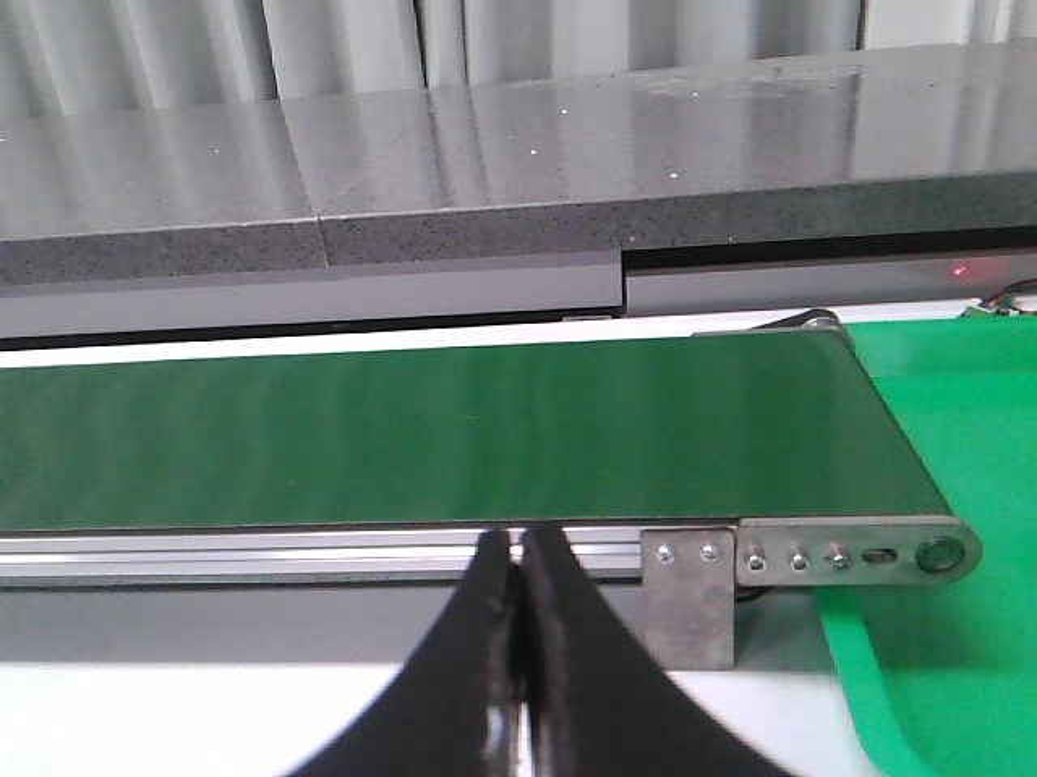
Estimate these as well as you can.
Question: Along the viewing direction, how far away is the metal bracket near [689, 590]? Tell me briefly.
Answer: About 12 inches from the camera.

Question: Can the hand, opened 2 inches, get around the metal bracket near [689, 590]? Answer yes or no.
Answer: Yes.

